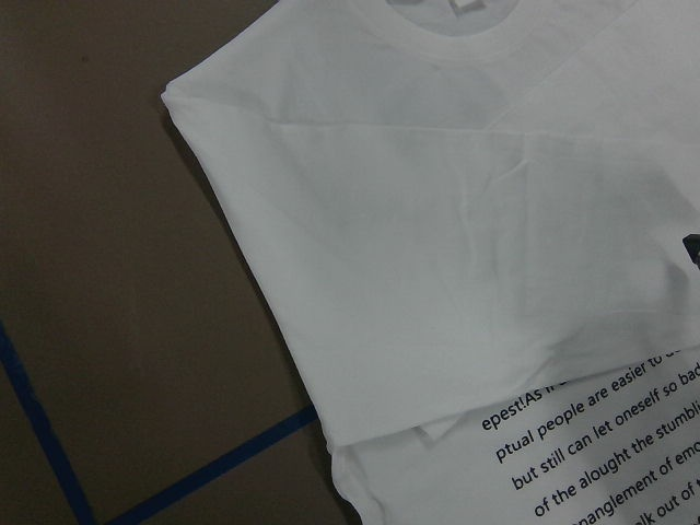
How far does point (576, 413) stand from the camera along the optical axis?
35.1 cm

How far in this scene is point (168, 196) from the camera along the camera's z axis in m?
0.341

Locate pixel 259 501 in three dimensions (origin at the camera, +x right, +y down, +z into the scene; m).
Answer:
(-0.056, 0.146, 0.315)

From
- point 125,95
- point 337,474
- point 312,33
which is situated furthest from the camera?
point 312,33

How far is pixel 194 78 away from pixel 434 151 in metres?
0.179

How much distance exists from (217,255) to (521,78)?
26.8 cm

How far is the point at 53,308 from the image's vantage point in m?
0.319

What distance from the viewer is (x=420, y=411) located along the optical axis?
0.335 m

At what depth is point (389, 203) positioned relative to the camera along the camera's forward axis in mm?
361

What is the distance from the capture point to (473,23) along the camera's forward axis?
39.9cm

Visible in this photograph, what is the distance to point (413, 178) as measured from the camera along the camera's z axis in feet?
1.208

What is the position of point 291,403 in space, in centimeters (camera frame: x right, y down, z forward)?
(-3.8, 8.9, 32.8)

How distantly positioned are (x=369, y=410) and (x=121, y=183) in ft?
0.728

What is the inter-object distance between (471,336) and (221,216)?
0.189 metres

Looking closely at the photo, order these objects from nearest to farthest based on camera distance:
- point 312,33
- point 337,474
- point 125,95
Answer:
point 337,474 → point 125,95 → point 312,33

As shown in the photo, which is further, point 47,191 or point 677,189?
point 677,189

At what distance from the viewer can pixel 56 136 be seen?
0.339m

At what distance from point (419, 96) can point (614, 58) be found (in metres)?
0.170

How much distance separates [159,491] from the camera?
12.13 inches

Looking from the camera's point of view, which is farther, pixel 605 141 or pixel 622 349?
pixel 605 141

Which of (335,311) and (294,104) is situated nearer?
(335,311)

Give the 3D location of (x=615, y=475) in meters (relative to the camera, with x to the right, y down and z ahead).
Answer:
(0.182, 0.144, 0.348)

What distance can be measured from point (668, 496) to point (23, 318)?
17.50 inches
